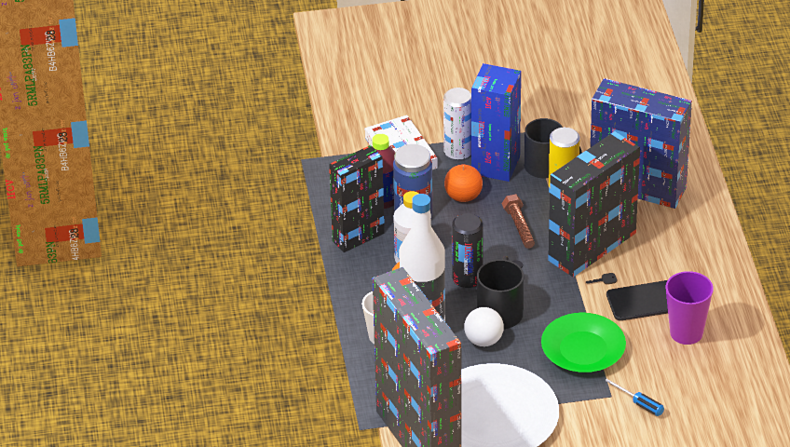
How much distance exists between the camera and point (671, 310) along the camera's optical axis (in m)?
5.212

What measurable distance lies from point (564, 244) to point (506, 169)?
25.7 centimetres

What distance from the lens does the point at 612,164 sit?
5290 millimetres

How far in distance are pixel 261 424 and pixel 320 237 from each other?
978mm

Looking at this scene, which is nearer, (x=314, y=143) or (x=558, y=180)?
(x=558, y=180)

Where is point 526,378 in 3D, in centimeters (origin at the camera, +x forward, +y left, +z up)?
(518.3, -22.1, -26.0)

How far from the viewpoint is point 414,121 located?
5.694m

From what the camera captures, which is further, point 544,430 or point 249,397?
point 249,397

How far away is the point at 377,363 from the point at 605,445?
39.9 cm

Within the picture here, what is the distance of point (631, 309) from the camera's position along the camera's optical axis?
208.96 inches

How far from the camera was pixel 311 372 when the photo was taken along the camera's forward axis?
6.460 m

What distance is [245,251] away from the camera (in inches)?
265.12

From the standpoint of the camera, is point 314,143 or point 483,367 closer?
point 483,367

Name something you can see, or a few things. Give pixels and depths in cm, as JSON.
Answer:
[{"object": "jar", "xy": [412, 172], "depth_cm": 539.4}, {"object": "plate", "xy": [506, 407], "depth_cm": 514.6}]

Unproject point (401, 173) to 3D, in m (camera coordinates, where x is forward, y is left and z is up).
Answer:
(5.398, -0.012, 0.087)

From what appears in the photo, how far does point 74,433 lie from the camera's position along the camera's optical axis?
634.2cm

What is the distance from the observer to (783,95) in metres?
7.090

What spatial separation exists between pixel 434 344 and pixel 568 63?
1128mm
